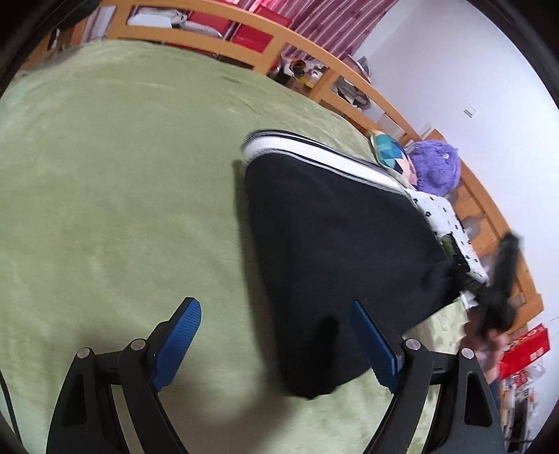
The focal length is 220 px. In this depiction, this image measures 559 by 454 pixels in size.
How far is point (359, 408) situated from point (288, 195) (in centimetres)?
22.9

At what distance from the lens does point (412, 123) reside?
120.7cm

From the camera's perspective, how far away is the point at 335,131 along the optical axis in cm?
69.1

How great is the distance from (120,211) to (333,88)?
1977 millimetres

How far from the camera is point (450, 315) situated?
1.369 feet

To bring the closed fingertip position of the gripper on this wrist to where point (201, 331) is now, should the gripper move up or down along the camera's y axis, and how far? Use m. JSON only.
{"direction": "down", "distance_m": 0.030}

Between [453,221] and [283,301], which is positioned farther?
[453,221]

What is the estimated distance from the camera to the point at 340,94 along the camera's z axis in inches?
62.05

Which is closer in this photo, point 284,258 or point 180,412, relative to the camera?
point 180,412

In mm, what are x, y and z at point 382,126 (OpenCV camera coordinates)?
(779, -862, 1300)

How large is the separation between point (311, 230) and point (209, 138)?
223 millimetres

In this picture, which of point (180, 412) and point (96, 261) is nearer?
point (180, 412)

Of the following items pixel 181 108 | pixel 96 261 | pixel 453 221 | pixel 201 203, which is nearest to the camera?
pixel 96 261

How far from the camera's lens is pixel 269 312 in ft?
0.593

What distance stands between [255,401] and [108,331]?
0.385ft

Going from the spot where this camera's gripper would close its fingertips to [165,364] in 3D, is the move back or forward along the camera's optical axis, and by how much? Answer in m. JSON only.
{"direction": "back", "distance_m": 0.066}

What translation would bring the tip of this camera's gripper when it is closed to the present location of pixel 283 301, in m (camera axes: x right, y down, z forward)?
(0.005, 0.008, 0.023)

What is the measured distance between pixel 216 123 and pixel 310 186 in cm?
23.5

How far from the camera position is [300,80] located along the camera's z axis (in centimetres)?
130.3

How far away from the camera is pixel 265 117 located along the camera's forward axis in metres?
0.431

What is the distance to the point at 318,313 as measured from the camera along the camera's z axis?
5.53 inches

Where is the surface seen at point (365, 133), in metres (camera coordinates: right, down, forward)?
(0.474, -0.585, 0.977)

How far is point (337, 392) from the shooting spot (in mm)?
164

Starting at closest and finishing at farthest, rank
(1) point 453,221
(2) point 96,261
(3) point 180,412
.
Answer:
(3) point 180,412 → (2) point 96,261 → (1) point 453,221

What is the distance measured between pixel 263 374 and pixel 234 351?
0.097 ft

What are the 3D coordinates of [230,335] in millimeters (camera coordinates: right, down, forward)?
(-36, 71, 151)

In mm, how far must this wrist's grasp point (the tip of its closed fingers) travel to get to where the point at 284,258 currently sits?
43
